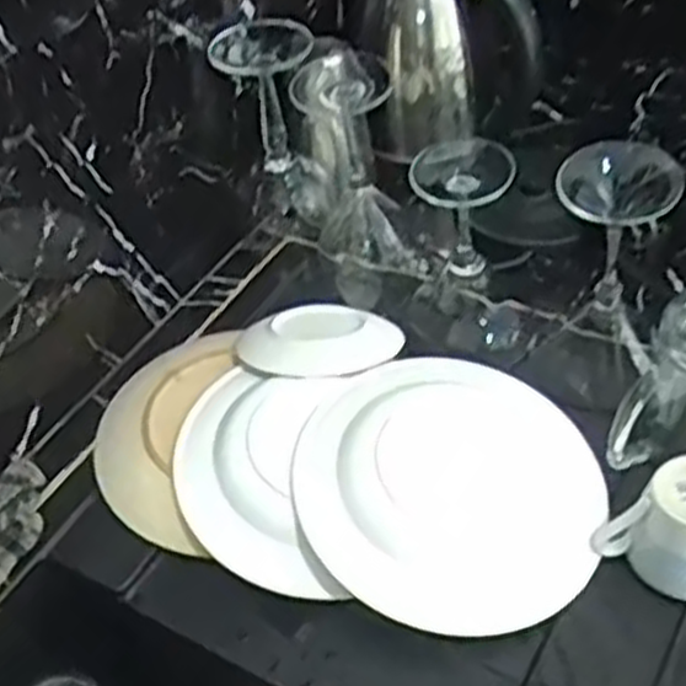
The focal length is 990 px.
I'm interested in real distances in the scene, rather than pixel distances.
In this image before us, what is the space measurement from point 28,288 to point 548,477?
415mm

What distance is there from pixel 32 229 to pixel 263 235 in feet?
0.873

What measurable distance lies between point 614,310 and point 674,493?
0.181m

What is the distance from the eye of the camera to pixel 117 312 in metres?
0.862

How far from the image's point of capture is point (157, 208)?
2.921 ft

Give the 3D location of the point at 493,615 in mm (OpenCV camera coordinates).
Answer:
(100, 181, 647)

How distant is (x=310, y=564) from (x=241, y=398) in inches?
5.96

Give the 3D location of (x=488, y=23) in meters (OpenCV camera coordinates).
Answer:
(0.143, -0.312, 0.979)

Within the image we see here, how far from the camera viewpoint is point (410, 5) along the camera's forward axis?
0.975 m

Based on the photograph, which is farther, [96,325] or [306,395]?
[96,325]

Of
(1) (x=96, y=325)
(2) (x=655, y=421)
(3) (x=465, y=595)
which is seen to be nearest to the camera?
(3) (x=465, y=595)

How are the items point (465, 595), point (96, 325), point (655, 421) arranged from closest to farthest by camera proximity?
point (465, 595) < point (655, 421) < point (96, 325)

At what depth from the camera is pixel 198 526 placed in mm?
709

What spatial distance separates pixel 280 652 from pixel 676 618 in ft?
0.876

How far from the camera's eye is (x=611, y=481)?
719mm

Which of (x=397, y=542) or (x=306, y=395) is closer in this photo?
(x=397, y=542)

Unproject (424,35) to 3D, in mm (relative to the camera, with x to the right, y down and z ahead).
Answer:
(81, -304, 987)

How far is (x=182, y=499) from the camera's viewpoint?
72.2 centimetres

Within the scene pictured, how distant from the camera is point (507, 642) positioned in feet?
2.098

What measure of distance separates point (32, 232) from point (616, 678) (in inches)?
20.29

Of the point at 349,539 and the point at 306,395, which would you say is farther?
the point at 306,395

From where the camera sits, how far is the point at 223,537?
698 mm

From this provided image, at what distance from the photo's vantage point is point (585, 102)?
3.873ft
